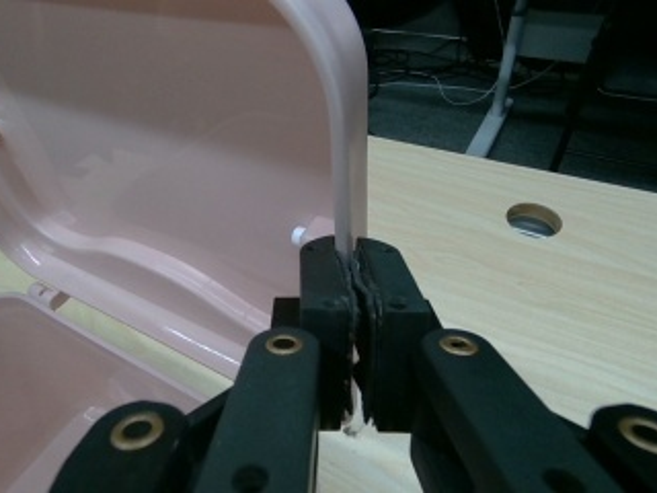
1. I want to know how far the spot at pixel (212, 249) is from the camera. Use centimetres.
18.8 centimetres
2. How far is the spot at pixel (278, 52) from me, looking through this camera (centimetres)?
10.6 centimetres
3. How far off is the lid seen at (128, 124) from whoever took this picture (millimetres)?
172 millimetres
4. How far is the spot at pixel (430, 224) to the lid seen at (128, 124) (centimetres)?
32.3 centimetres
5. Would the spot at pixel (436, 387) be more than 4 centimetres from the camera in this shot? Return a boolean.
true
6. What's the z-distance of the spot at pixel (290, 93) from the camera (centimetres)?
11.4 centimetres
